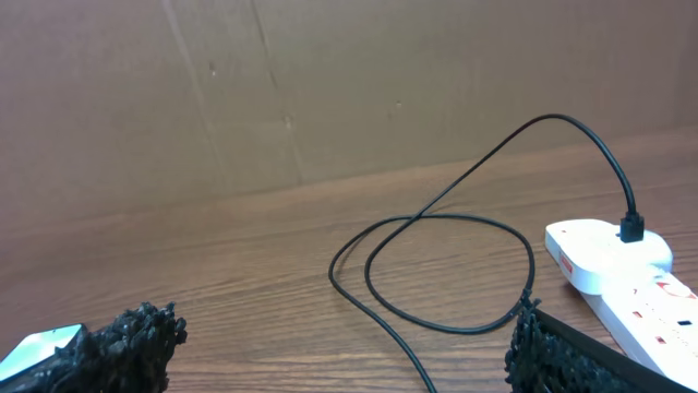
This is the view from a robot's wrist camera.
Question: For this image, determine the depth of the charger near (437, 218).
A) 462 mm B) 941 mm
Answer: A

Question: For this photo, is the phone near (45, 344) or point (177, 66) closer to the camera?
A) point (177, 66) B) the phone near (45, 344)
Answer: B

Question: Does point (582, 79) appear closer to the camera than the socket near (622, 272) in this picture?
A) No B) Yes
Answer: A

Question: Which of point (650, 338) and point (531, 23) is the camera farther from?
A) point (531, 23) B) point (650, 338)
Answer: A

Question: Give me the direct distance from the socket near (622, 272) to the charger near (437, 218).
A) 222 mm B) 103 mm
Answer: A

